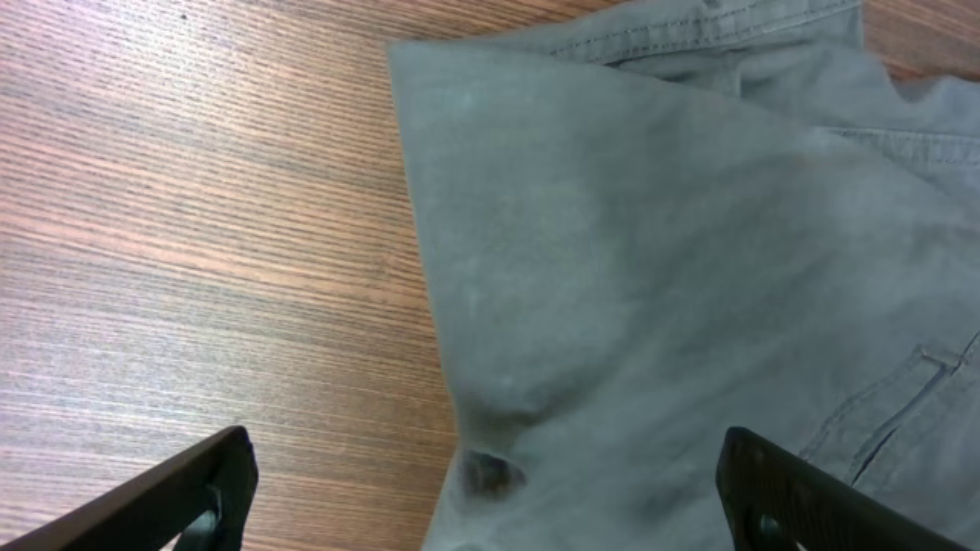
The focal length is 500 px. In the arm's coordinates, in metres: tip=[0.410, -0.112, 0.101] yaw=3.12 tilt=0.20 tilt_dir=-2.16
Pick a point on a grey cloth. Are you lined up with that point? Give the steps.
Grey cloth: at (695, 193)
Where the gripper would land: (459, 284)
Error right in the picture ≈ 0.095 m
Error up in the picture ≈ 0.036 m
Picture right, in the arm's axes = (cos(yaw), sin(yaw)) = (cos(3.12), sin(3.12)) = (-1.000, 0.022)
Picture up, in the arm's axes = (-sin(yaw), cos(yaw)) = (-0.022, -1.000)
Move = error right · picture right + error up · picture up = 0.095 · (-1.000, 0.022) + 0.036 · (-0.022, -1.000) = (-0.096, -0.034) m
New position = tip + move = (0.410, -0.112) + (-0.096, -0.034) = (0.314, -0.146) m
Length of the move = √((-0.096)² + (-0.034)²) = 0.102 m
Lined up (within 0.02 m)? 0.102 ≥ 0.02, so no
